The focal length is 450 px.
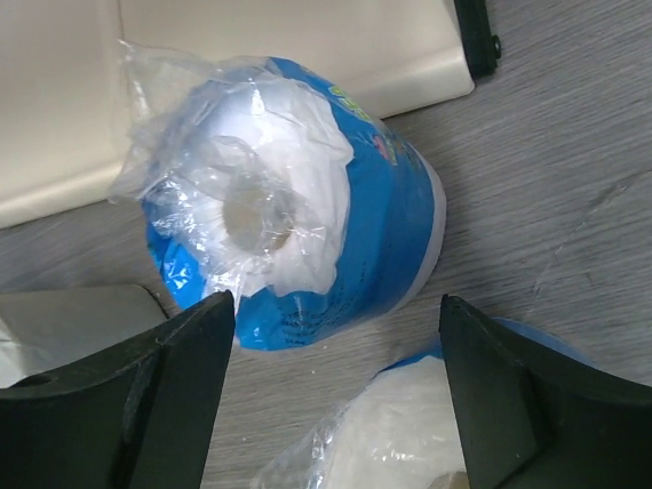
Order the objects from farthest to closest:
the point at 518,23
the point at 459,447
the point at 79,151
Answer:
1. the point at 79,151
2. the point at 518,23
3. the point at 459,447

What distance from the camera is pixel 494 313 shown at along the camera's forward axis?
230 millimetres

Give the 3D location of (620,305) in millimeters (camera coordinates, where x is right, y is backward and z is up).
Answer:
(139, -204, -29)

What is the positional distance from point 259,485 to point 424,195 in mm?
227

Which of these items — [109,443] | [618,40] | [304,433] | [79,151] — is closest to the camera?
[109,443]

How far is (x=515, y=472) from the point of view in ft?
0.28

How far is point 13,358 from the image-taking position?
233 millimetres

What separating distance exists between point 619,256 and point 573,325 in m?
0.04

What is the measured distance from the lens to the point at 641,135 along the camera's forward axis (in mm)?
202

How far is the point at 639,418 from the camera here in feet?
0.16

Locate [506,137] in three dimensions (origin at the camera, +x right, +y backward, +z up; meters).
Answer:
(0.093, -0.229, 0.055)

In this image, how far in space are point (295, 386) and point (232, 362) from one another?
2.02 inches

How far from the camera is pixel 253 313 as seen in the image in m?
0.16

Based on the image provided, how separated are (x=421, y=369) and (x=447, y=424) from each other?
0.73 inches

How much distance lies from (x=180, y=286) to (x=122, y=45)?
0.23m

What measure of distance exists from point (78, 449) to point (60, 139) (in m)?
0.35

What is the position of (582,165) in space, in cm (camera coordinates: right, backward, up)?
(12.5, -21.3, 3.9)

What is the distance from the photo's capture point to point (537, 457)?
75 millimetres

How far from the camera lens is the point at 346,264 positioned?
15.0cm

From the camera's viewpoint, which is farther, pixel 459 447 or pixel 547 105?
pixel 547 105

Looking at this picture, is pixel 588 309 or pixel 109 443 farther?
pixel 588 309

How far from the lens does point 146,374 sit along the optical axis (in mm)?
87

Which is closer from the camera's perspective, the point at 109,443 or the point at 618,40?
the point at 109,443
